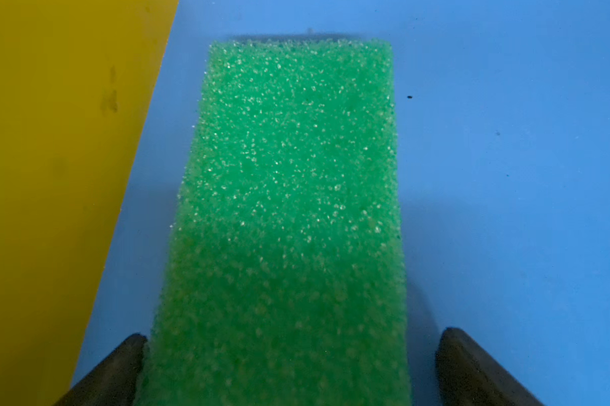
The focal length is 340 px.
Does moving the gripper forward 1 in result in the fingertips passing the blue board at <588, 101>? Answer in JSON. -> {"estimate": false}
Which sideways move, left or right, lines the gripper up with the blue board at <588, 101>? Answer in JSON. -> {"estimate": "right"}
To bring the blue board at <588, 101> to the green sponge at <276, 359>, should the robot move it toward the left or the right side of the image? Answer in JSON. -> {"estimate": "left"}
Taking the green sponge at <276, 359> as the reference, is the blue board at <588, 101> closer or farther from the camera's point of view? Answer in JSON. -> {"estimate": "farther"}
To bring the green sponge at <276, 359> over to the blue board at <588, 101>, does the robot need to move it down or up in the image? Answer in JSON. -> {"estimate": "up"}
